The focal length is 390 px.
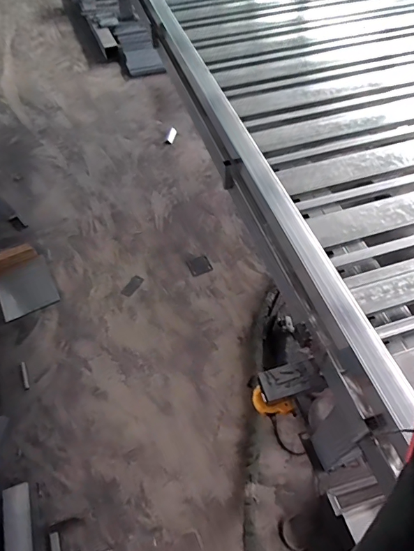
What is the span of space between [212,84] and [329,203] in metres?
0.532

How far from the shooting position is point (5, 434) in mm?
1393

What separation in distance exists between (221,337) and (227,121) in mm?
907

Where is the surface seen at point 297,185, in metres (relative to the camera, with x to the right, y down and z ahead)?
(0.209, -0.208, 0.914)

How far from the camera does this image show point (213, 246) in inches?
76.46

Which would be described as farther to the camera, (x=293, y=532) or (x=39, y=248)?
(x=39, y=248)

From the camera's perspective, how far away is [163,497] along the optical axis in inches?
50.44

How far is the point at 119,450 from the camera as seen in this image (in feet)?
4.469

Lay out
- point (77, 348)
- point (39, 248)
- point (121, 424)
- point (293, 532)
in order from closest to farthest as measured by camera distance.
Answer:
point (293, 532) < point (121, 424) < point (77, 348) < point (39, 248)

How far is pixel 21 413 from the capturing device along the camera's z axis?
1.472 metres

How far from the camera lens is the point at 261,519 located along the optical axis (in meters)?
1.212

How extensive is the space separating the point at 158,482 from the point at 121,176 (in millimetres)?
1685

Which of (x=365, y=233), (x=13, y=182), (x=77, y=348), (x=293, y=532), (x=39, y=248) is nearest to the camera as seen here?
(x=365, y=233)

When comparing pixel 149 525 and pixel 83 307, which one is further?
pixel 83 307

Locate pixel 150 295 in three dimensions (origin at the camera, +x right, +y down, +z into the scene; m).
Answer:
(-0.255, 0.089, 1.783)

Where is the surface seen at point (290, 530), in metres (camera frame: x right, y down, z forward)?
(0.262, 0.798, 1.213)

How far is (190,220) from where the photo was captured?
209.2 centimetres

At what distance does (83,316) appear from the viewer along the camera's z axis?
5.713 ft

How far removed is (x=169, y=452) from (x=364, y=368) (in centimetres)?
96.4

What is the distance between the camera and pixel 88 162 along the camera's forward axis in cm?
244.6

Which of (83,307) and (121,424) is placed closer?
(121,424)

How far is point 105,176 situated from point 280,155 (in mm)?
1517

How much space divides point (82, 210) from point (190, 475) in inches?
58.34
